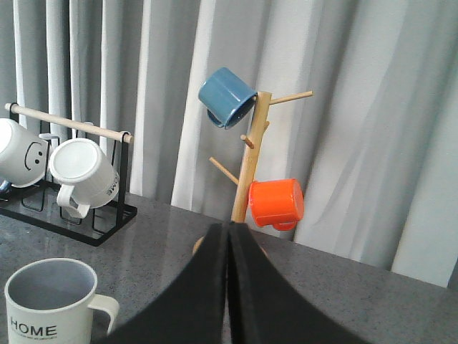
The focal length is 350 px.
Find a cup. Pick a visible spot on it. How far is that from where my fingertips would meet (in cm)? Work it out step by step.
Where the fingertips would meet: pixel (235, 260), depth ≈ 11.7 cm
Cup: pixel (227, 98), depth ≈ 51.7 cm
Ahead = object depth - fingertip depth = 51.7 - 11.7 = 40.0 cm
Right of the fingertips ≈ -0.1 cm
Down from the fingertips ≈ -12.7 cm
Distance = √(ahead² + right² + down²) = √(40.0² + (-0.1)² + (-12.7)²) = 42.0 cm
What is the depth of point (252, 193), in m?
0.554
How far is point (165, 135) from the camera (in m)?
0.757
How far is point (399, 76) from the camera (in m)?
0.566
